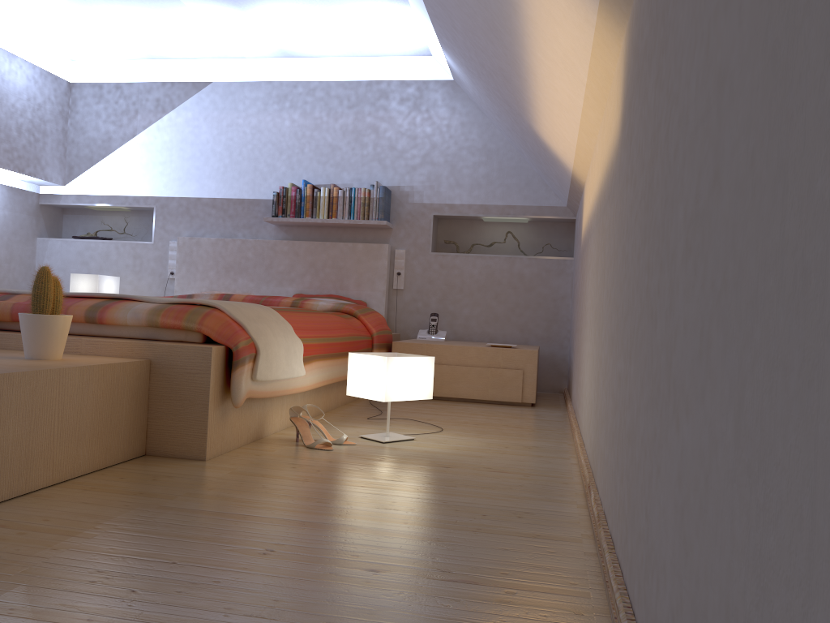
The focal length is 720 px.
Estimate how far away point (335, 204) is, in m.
5.15
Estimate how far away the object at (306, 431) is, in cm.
261.4
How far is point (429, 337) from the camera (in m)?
4.93
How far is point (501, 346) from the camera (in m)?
4.33
